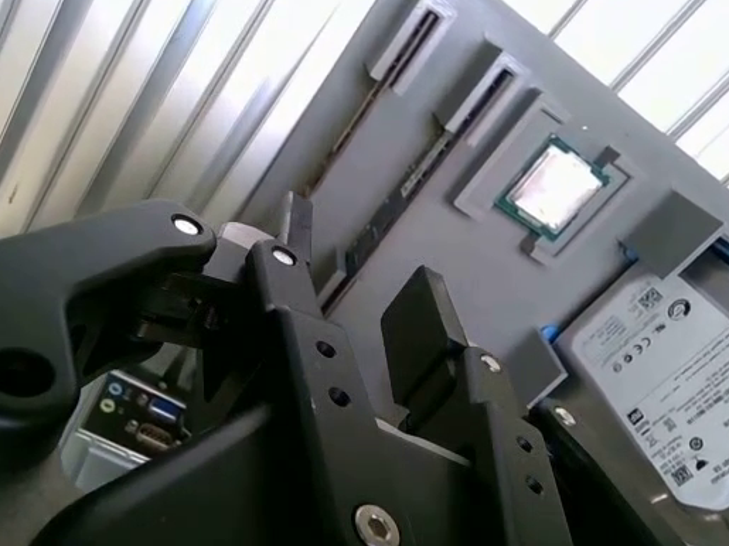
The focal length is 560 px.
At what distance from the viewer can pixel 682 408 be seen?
225mm

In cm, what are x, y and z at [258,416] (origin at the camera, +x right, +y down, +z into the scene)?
(-1.5, 2.1, 7.9)

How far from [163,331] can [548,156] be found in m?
0.191

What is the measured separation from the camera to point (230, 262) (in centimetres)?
11.3

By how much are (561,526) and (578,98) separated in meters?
0.204

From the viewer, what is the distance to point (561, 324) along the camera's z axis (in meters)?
0.299

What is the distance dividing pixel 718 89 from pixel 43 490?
0.955 ft

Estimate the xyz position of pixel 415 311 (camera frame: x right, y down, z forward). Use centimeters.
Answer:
(1.3, 1.0, 14.9)

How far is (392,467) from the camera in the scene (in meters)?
0.073

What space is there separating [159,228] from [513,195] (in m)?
0.184

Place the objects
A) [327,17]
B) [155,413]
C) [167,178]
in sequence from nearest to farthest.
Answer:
[327,17], [167,178], [155,413]

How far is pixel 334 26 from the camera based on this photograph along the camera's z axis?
0.735 feet

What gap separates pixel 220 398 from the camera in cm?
10.3

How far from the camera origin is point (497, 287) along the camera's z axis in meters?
0.285

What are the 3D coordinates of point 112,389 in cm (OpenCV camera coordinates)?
(-12.8, 5.9, 27.7)

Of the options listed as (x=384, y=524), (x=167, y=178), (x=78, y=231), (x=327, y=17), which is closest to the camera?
(x=384, y=524)

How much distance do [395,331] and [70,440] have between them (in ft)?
0.581

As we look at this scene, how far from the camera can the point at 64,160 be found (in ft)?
0.795

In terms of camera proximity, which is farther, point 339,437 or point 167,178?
point 167,178

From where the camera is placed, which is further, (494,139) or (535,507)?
(494,139)

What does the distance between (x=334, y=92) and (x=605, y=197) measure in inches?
5.04

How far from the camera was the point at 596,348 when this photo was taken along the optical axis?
273mm

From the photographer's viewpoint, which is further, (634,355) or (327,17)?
(634,355)
